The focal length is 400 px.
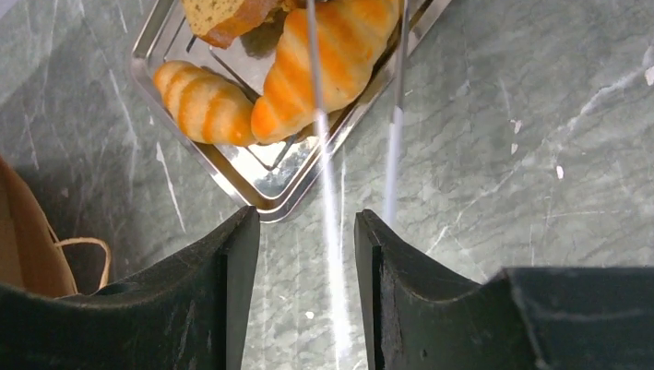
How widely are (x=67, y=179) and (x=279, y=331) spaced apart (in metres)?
0.340

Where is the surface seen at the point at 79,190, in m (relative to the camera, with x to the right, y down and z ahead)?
(-0.305, 0.007, 0.487)

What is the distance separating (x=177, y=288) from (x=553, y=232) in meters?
0.262

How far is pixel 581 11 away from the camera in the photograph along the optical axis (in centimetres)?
24.8

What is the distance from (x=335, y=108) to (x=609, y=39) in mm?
181

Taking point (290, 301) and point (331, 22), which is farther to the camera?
point (290, 301)

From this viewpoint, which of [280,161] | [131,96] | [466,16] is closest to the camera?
[466,16]

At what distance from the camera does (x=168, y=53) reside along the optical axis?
0.405 m

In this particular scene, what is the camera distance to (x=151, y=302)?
6.2 cm

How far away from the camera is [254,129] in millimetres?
330

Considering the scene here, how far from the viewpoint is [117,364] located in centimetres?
5.5

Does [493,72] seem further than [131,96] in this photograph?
No

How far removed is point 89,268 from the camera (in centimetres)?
48.9

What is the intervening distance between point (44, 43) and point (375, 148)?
465 mm

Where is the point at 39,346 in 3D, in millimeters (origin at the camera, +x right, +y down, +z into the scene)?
(-29, 16, 40)

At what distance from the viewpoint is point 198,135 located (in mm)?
354

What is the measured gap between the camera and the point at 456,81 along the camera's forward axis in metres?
0.285

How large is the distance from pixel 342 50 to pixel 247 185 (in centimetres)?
15.9

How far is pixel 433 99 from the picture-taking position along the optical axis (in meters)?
0.294

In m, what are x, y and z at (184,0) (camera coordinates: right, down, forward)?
(-0.120, -0.154, 0.326)

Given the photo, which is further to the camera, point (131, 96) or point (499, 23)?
point (131, 96)

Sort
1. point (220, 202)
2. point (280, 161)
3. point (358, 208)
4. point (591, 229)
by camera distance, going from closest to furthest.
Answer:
1. point (591, 229)
2. point (358, 208)
3. point (280, 161)
4. point (220, 202)

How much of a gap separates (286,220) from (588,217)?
0.228 m
